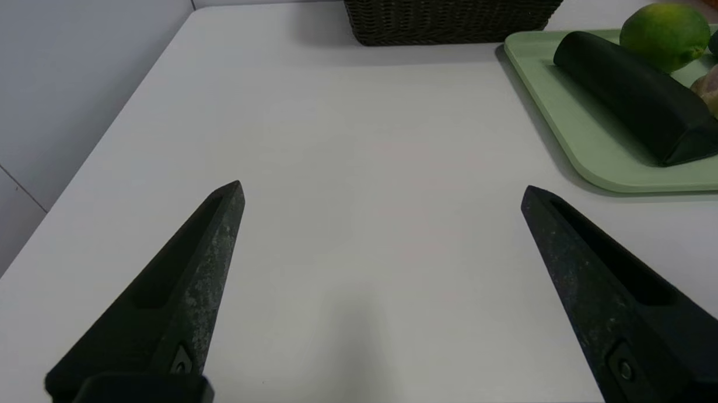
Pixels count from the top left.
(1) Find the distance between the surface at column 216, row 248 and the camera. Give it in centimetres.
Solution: 9.7
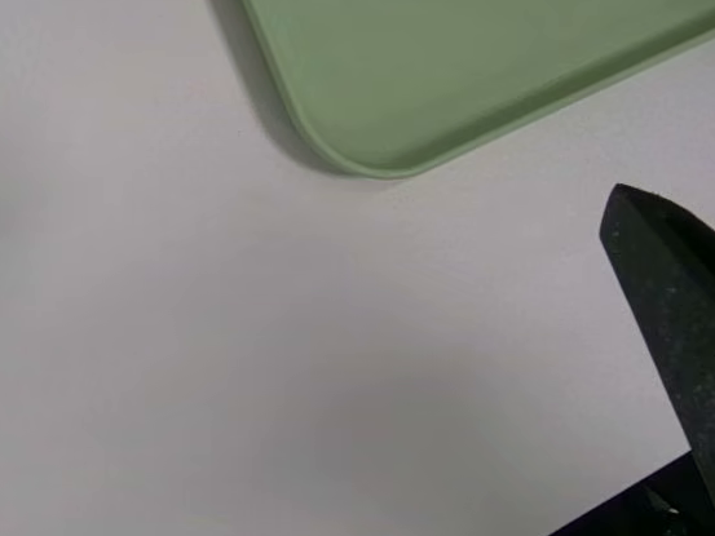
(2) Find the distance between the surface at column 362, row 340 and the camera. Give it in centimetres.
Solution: 28.5
